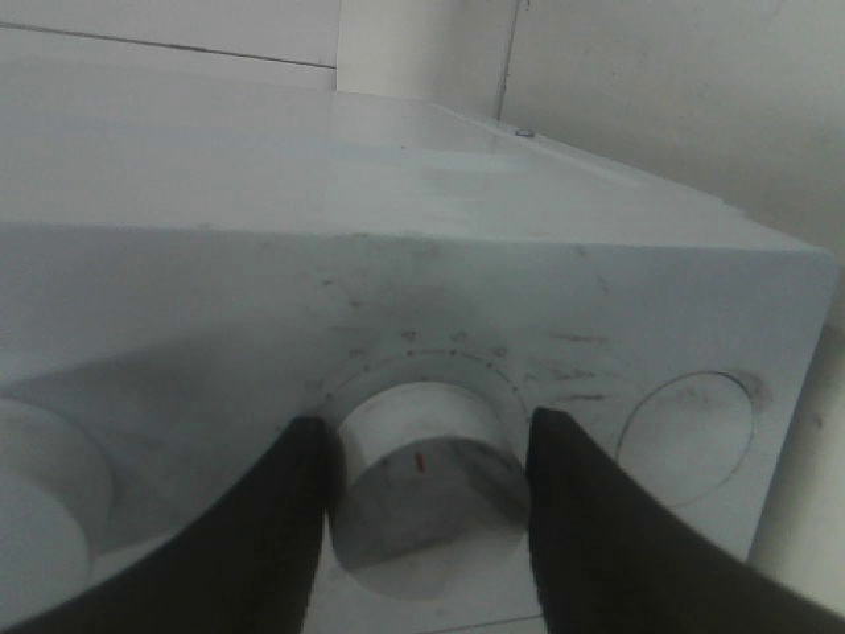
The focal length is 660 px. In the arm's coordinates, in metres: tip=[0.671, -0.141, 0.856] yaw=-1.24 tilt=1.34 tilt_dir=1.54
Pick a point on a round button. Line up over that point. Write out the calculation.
Round button: at (684, 441)
Spot straight below the gripper: (423, 463)
Offset right in the picture ~ -0.012 m (measured parallel to the ground, though from here the point appears right of the landing spot)
Offset up in the picture ~ -0.002 m
Picture right, in the arm's axes = (cos(yaw), sin(yaw)) = (cos(-1.24), sin(-1.24)) = (0.325, -0.946)
Picture up, in the arm's axes = (-sin(yaw), cos(yaw)) = (0.946, 0.325)
Move = offset right * picture right + offset up * picture up = -0.012 * (0.325, -0.946) + (-0.002) * (0.946, 0.325) = (-0.006, 0.011) m
New position = tip + move = (0.671, -0.141) + (-0.006, 0.011) = (0.665, -0.130) m
Distance to move = sqrt((-0.006)**2 + 0.011**2) = 0.013 m
Lined up already (within 0.02 m)? 0.013 < 0.02, so yes
